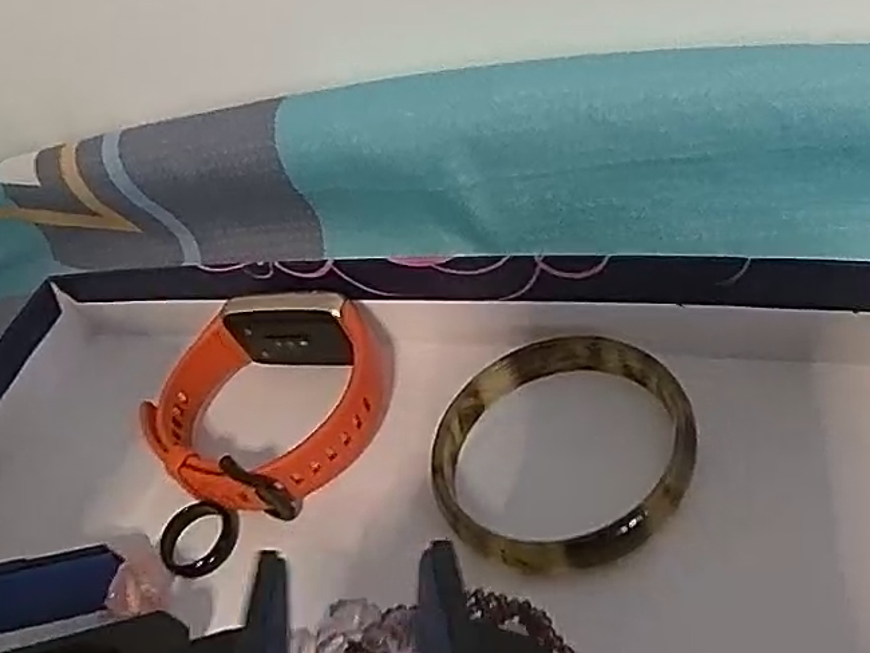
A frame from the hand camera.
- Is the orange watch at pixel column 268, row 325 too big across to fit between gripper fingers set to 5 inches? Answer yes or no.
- no
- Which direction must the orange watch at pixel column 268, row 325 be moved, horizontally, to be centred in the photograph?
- right
